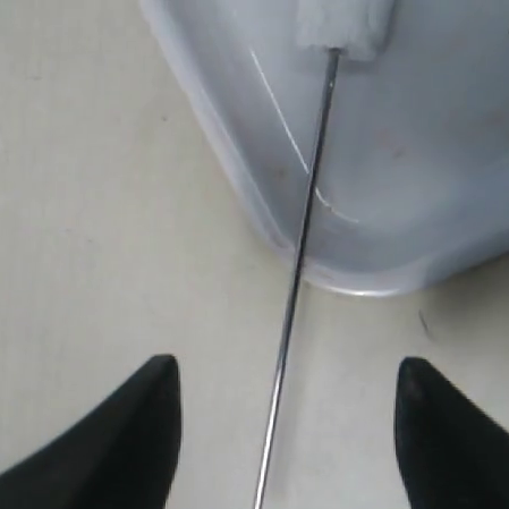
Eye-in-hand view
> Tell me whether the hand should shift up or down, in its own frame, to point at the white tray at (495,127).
Move up.
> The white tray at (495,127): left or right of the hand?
Hmm, right.
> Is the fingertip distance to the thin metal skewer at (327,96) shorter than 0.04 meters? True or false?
false
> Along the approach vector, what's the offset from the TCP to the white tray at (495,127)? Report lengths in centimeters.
Approx. 3.3 centimeters.
